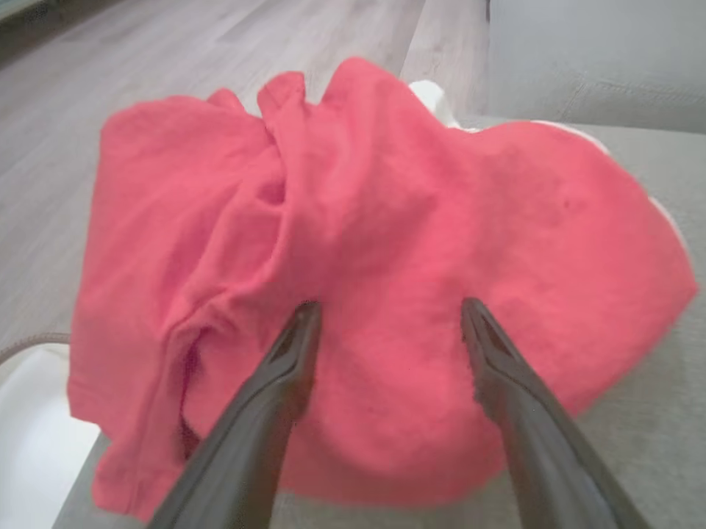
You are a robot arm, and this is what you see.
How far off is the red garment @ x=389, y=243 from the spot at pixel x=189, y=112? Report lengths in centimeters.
9.2 cm
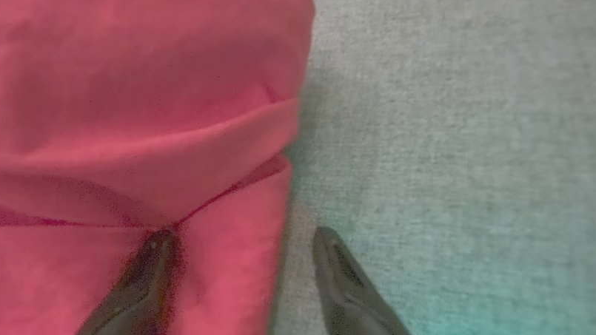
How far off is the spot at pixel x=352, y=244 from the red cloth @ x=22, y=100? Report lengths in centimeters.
8.5 cm
